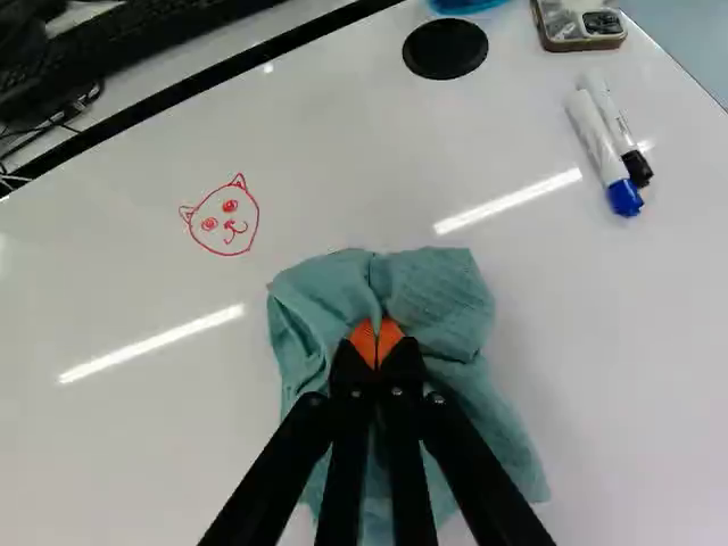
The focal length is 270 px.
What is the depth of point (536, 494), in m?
0.165
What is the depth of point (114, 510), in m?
0.211
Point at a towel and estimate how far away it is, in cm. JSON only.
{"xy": [439, 298], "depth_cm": 17.3}
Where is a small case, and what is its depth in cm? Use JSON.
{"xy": [578, 24], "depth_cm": 26.2}
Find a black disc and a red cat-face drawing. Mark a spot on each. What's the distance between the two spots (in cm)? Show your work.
Black disc: pixel (446, 49), depth ≈ 28.8 cm
Red cat-face drawing: pixel (224, 215), depth ≈ 27.4 cm
Gap in the image plane ≈ 29.3 cm
Depth gap = 28.8 − 27.4 = 1.4 cm
Distance = √(gap in the image plane² + depth gap²) = √(29.3² + 1.4²) = 29.3 cm
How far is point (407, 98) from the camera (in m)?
0.281
